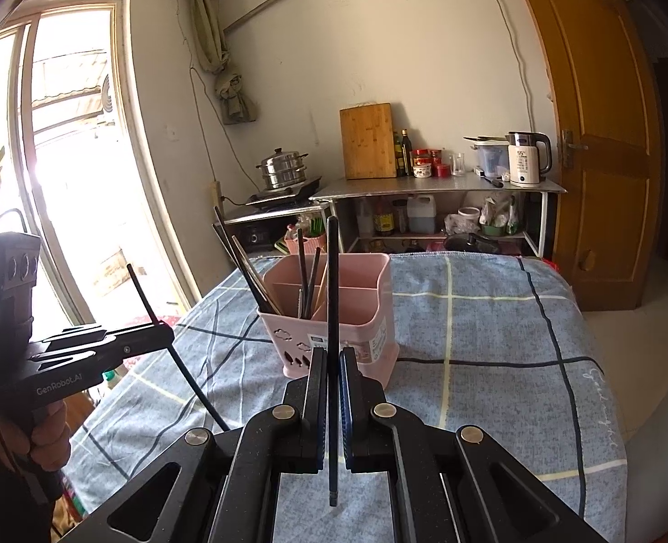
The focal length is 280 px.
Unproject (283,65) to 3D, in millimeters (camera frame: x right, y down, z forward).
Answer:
(-313, -1330, 1417)

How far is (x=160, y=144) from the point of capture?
3.800 feet

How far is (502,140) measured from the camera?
1.071m

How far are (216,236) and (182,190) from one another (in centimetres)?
36.1

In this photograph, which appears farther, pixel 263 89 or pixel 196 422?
pixel 263 89

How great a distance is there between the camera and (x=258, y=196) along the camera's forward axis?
146.6cm

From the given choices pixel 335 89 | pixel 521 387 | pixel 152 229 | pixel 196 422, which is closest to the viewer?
pixel 521 387

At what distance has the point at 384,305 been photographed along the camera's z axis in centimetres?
29.9

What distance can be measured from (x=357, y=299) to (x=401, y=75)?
1.535 metres

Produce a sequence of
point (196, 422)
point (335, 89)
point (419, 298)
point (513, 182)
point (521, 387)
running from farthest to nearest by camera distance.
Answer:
1. point (335, 89)
2. point (513, 182)
3. point (419, 298)
4. point (196, 422)
5. point (521, 387)

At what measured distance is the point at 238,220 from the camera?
1.483m

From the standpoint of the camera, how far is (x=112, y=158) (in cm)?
224.4

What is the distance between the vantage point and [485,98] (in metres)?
1.158

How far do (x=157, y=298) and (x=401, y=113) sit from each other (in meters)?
2.584

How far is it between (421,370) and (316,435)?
293 millimetres

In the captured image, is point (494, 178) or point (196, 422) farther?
point (494, 178)

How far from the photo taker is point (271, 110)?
1596 millimetres

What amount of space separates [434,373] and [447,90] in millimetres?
1537

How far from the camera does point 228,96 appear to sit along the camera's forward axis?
1.482 metres

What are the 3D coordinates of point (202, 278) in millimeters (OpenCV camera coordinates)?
(-767, 32, 1503)

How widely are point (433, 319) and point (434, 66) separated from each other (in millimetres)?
1500

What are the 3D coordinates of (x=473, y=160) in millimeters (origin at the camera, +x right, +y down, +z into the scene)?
(792, -640, 1354)

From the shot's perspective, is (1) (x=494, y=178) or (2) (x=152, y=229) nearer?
(1) (x=494, y=178)
